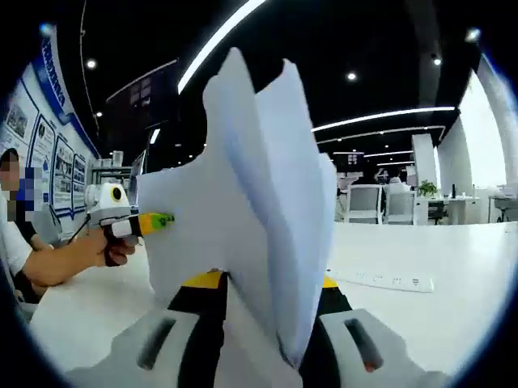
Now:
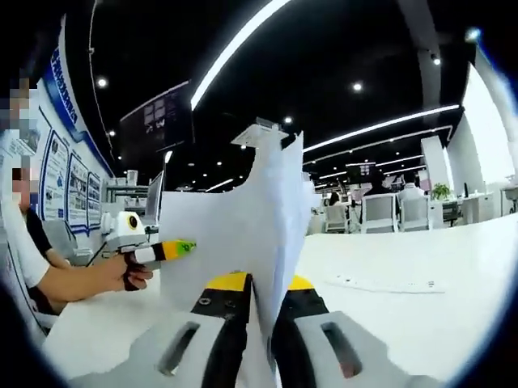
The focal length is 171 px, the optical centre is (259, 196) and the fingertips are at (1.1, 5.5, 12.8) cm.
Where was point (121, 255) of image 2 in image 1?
[101, 229]
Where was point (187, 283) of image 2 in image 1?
[170, 262]
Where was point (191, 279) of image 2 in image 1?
[174, 257]
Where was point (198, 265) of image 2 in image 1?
[180, 242]
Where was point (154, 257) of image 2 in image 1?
[130, 231]
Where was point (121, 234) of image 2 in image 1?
[104, 206]
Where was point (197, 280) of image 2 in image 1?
[180, 260]
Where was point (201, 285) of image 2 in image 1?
[184, 267]
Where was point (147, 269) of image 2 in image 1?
[128, 244]
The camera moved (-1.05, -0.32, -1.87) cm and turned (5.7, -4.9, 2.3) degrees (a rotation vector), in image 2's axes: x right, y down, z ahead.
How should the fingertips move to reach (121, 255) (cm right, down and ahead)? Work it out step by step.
In image 1: (101, 229)
Lens distortion: too large to triangulate
Depth ≈ 21.0 cm
Right of the camera ≈ -23.8 cm
Down from the camera ≈ 10.3 cm
From the fingertips = (right, down, depth) - fingertips = (-23.8, 10.3, 21.0) - (1.1, 5.5, 12.8) = (-24.9, 4.8, 8.2) cm
Between the fingers? no
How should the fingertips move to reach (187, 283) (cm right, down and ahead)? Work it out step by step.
In image 1: (170, 262)
Lens distortion: too large to triangulate
Depth ≈ 22.9 cm
Right of the camera ≈ -11.5 cm
Down from the camera ≈ 13.9 cm
From the fingertips = (right, down, depth) - fingertips = (-11.5, 13.9, 22.9) - (1.1, 5.5, 12.8) = (-12.6, 8.4, 10.1) cm
Between the fingers? no
